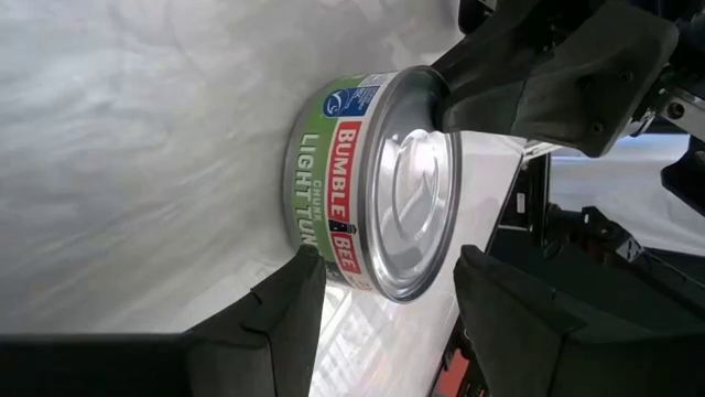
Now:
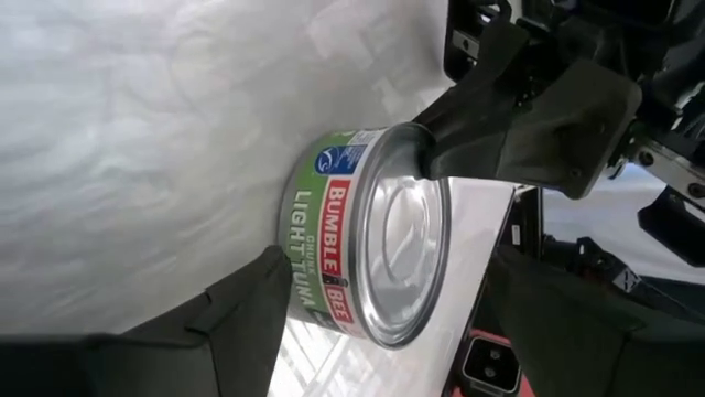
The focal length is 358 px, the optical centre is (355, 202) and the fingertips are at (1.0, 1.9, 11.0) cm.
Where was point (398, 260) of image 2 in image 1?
[408, 214]
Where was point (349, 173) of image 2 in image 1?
[360, 115]
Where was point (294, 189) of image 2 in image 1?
[300, 134]
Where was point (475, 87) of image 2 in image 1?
[492, 36]
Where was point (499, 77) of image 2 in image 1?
[518, 25]
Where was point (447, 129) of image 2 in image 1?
[462, 80]
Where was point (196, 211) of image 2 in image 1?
[195, 157]
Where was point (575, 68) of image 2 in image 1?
[603, 12]
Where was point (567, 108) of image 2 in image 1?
[594, 54]
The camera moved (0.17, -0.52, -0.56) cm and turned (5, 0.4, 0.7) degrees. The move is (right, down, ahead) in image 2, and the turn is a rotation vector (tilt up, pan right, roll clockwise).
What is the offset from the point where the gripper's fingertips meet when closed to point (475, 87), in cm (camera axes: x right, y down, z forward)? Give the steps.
Match in image 1: (492, 36)
Lens distortion: small
Corrected for the turn = (492, 36) rotated by (-5, -0.4, -0.7) degrees = (483, 71)
Shift in y = 71 - 87 = -16 px
Pixels from centre = 71 - 202 = -131 px
Depth = (focal length * move down - pixels from centre * move ahead) / shift = (358 * (-0.52) - (-131) * (-0.56)) / (-16) = (-186.16 - 73.36) / (-16) = -259.52 / (-16) = 16.2 cm
Right of the camera = (x - centre x) * depth / focal length = (475 - 355) * 16.2 / 358 = 5.4 cm
Down from the camera = (y - centre y) * depth / focal length = (87 - 202) * 16.2 / 358 = -5.2 cm
Offset = (right, down, depth) - fingertips = (5.4, -5.2, 16.2) - (1.0, 1.9, 11.0) = (4.4, -7.1, 5.2) cm
Would the fingertips close on that exact spot? no
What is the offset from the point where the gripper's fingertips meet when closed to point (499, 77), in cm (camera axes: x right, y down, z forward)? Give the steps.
Match in image 1: (518, 25)
Lens distortion: small, but the point shifts too little to triangulate reliably
Depth: about 15.3 cm
Right of the camera = (x - centre x) * depth / focal length = (499 - 355) * 15.3 / 358 = 6.2 cm
Down from the camera = (y - centre y) * depth / focal length = (77 - 202) * 15.3 / 358 = -5.3 cm
Offset = (right, down, depth) - fingertips = (6.2, -5.3, 15.3) - (1.0, 1.9, 11.0) = (5.2, -7.2, 4.3) cm
Would the fingertips close on that exact spot? no
